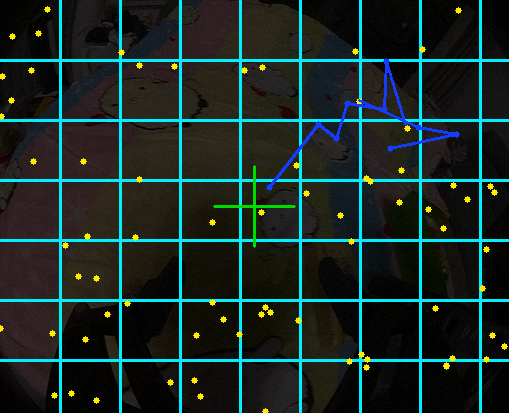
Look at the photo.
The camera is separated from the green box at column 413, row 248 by 21 cm.
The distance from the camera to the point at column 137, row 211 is 14 cm.
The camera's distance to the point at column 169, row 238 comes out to 14 cm.
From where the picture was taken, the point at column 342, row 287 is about 8 cm away.
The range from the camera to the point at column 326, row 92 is 46 cm.
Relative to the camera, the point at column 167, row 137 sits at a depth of 18 cm.
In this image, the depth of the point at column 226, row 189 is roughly 18 cm.
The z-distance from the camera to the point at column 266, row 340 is 12 cm.
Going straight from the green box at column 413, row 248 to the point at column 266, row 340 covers 24 cm.
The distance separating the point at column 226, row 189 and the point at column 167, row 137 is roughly 9 cm.
